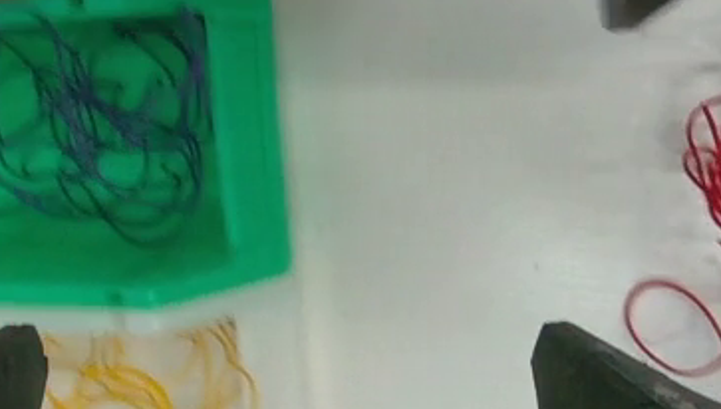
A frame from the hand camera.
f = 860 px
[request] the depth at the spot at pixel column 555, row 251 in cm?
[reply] 36.6 centimeters
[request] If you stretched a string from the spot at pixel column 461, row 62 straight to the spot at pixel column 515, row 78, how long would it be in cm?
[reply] 2.2 centimeters
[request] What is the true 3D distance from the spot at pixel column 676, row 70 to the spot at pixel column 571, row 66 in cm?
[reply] 3.9 centimeters
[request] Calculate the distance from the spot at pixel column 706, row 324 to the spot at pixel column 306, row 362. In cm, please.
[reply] 17.3 centimeters
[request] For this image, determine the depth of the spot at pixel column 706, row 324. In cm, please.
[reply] 36.1 centimeters
